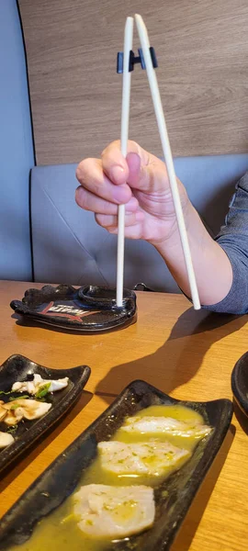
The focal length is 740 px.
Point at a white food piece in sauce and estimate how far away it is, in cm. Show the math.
Location: (140, 457)
Opposite edges: (100, 457), (189, 456)
Apparent size = √((189 - 100)² + (457 - 456)²) = 89 px
Physical size ≈ 5.7 cm
Distance = focal length · physical size / apparent size = 740 · 5.7 / 89 = 47.4 cm
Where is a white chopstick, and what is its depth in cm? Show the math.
Location: (168, 157)
Opposite edges: (138, 16), (198, 309)
Apparent size = √((198 - 138)² + (309 - 16)²) = 299 px
Physical size ≈ 18.4 cm
Distance = focal length · physical size / apparent size = 740 · 18.4 / 299 = 45.5 cm
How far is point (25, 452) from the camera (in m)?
0.49
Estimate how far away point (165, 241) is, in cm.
61.8
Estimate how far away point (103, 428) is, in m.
0.50
